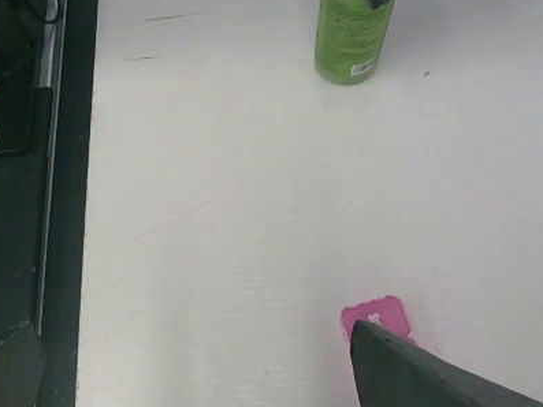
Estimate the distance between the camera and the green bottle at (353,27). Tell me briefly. Looks like 0.361 m.
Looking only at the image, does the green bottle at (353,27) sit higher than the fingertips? Yes.
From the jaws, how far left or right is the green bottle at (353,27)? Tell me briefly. From here, 0.105 m right.
